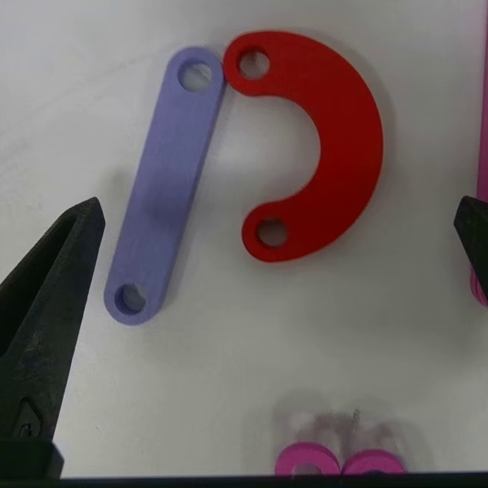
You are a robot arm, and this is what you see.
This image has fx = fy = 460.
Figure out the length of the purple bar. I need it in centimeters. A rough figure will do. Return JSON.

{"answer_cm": 9}

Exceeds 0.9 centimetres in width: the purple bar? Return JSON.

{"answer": true}

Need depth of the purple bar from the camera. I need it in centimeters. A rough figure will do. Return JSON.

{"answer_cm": 14}

